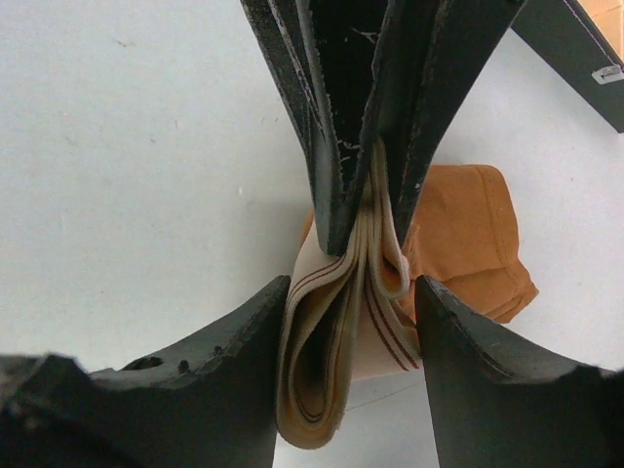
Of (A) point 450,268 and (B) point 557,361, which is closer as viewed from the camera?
(B) point 557,361

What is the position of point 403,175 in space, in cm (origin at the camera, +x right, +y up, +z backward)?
(2.2, 1.4, -9.7)

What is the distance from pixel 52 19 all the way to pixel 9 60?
19mm

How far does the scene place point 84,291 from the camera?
0.140 metres

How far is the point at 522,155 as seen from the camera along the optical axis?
1.076 ft

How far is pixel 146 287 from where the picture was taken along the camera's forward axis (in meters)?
0.151

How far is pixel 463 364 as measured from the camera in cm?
8.0

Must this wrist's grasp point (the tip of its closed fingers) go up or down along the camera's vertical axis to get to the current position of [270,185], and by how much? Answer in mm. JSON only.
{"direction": "up", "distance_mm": 39}

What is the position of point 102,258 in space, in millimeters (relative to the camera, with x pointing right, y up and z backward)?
(-68, -8, -144)

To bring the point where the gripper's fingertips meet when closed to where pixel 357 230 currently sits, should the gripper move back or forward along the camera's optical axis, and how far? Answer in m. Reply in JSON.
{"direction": "back", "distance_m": 0.039}

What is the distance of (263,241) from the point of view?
0.180 meters

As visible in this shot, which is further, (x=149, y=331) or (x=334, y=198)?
(x=149, y=331)

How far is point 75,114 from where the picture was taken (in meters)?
0.141

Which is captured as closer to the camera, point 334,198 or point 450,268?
point 334,198

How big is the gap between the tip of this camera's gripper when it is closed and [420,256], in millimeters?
77

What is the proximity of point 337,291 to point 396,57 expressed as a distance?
0.062m

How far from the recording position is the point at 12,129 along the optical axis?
132 millimetres

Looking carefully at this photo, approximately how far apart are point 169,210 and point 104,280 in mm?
32

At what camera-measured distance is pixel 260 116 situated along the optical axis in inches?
7.16

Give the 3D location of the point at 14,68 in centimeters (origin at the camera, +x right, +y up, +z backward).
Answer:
(-8.7, 4.9, -13.3)

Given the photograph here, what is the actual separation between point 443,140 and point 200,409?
23.9 centimetres

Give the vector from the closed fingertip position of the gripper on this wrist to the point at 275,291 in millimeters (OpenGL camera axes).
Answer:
(-25, 1, 22)

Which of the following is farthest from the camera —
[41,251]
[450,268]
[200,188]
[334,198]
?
[450,268]

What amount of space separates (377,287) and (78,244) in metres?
0.096

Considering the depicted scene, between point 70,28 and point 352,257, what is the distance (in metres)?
0.117

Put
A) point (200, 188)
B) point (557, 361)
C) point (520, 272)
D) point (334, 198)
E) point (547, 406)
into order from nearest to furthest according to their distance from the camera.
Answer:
point (547, 406)
point (557, 361)
point (334, 198)
point (200, 188)
point (520, 272)

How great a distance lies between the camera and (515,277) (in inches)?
9.58
